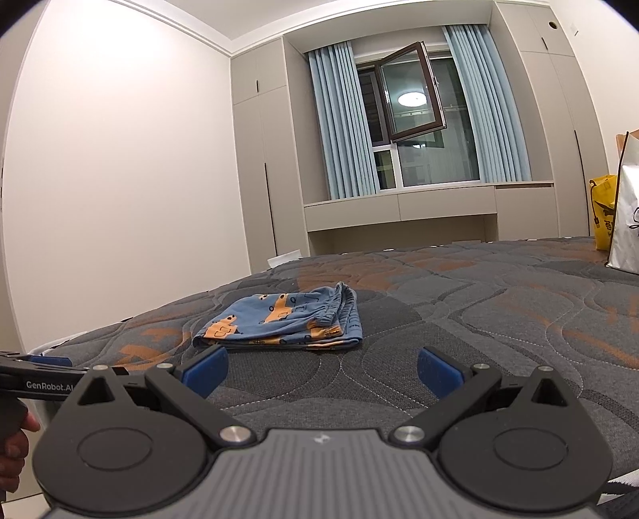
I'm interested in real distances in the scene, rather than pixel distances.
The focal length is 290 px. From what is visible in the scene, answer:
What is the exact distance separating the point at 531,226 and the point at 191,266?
2324mm

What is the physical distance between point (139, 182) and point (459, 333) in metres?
1.83

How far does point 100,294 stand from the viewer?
49.60 inches

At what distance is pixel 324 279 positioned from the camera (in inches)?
35.32

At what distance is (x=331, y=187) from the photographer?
2.52m

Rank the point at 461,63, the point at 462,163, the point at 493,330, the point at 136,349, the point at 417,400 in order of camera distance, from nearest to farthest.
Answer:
1. the point at 417,400
2. the point at 493,330
3. the point at 136,349
4. the point at 461,63
5. the point at 462,163

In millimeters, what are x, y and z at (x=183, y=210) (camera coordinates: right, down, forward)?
(-941, -444, 1816)

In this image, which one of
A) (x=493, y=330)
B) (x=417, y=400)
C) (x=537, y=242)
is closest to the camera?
(x=417, y=400)

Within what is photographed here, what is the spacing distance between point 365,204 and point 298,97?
1143 millimetres

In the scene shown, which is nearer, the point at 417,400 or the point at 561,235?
the point at 417,400

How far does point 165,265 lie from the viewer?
1.68 m

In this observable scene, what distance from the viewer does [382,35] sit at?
6.769ft

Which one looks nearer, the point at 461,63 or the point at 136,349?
the point at 136,349

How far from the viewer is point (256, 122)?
2.17 meters

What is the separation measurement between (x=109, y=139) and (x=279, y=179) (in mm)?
1310

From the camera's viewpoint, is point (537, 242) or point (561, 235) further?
point (561, 235)

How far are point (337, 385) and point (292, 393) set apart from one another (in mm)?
46

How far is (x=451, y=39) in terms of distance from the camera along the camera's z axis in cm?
183.3

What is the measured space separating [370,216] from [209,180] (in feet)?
3.98

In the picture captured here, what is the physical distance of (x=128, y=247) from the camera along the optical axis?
1.44 m

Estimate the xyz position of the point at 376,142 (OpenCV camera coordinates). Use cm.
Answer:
(49.7, -124.8, 253.7)

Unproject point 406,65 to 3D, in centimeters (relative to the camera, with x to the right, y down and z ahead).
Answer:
(81.0, -204.9, 225.3)

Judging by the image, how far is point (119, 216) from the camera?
4.488 ft
